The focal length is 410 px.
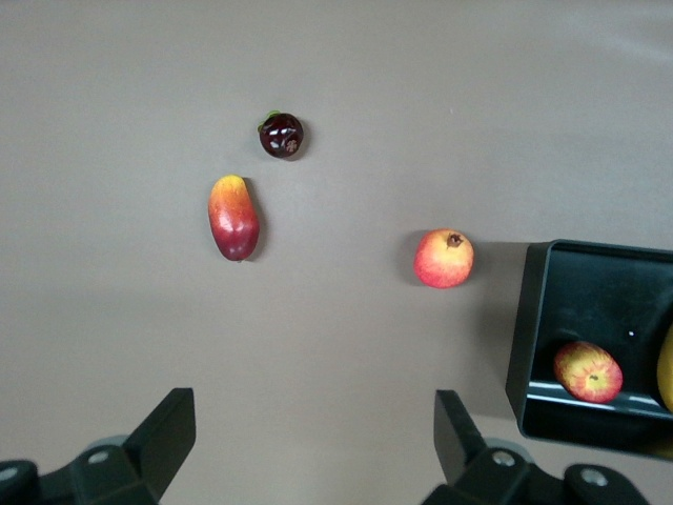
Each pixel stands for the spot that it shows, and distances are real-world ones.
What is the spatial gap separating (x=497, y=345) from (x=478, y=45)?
415 millimetres

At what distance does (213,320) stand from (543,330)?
487 mm

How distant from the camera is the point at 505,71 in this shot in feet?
1.788

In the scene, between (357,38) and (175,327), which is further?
(175,327)

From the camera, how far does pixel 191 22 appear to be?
1.958 feet

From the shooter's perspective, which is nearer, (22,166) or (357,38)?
(357,38)

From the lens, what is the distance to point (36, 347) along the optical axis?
683mm

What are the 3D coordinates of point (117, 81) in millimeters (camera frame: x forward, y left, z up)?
(621, 342, 270)

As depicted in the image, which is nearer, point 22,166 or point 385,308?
point 385,308

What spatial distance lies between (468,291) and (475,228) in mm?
90

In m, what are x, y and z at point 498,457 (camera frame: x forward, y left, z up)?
(0.105, -0.041, -0.052)

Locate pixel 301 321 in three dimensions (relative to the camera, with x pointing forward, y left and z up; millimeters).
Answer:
(616, 58, -97)

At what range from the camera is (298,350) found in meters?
0.621

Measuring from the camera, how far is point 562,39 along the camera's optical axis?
0.532m

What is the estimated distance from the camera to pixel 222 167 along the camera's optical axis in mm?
611

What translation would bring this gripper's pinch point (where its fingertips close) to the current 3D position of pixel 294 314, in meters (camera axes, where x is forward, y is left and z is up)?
(0.452, 0.057, -0.024)

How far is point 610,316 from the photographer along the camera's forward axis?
0.554 meters

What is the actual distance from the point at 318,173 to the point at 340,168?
33 mm

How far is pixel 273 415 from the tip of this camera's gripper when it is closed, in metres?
0.516

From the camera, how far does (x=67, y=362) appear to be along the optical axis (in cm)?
67.8

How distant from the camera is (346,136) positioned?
0.582 metres

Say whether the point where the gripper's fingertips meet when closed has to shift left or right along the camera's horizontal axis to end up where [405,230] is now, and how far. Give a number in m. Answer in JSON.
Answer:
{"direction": "right", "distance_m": 0.104}

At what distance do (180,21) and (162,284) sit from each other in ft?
1.304

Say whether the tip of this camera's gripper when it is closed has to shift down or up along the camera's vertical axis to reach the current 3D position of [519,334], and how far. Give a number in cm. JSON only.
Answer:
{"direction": "down", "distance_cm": 4.0}

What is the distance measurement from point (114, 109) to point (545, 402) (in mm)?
775
